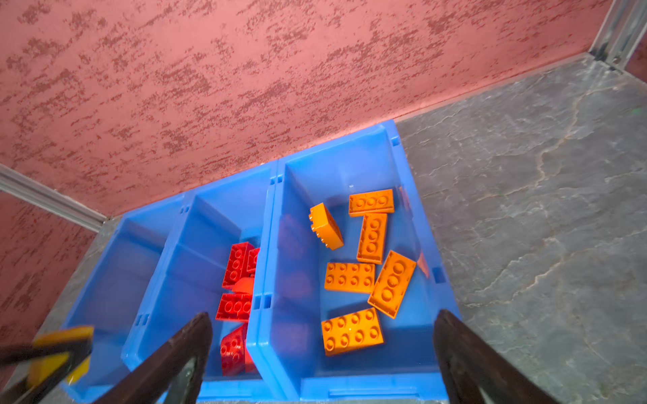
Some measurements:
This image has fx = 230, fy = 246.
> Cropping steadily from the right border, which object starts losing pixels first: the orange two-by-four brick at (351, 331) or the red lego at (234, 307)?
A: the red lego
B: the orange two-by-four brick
B
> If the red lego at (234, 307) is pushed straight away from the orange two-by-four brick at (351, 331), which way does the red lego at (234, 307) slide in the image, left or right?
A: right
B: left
B
